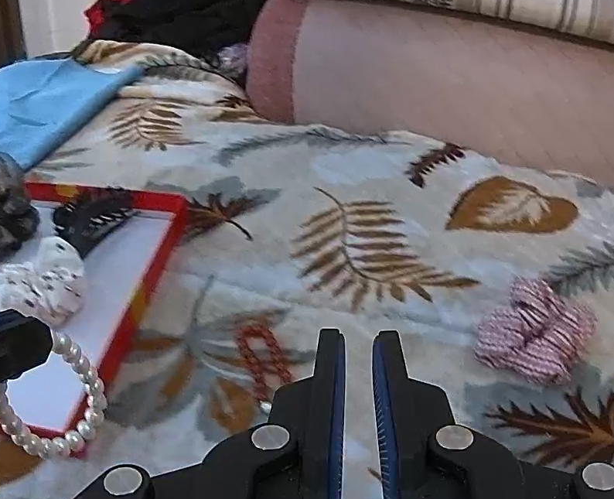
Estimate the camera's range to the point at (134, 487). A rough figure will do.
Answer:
The estimated depth of the point at (134, 487) from the camera is 68 mm.
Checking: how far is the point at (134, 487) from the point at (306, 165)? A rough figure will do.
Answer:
A straight line from the point at (134, 487) to the point at (306, 165) would be 492 mm long.
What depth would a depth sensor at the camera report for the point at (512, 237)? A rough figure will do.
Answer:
The point at (512, 237) is at a depth of 428 mm.
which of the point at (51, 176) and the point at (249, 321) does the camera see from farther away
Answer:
Of the pair the point at (51, 176) and the point at (249, 321), the one farther out is the point at (51, 176).
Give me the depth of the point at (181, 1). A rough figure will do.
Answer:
The camera is separated from the point at (181, 1) by 776 mm.
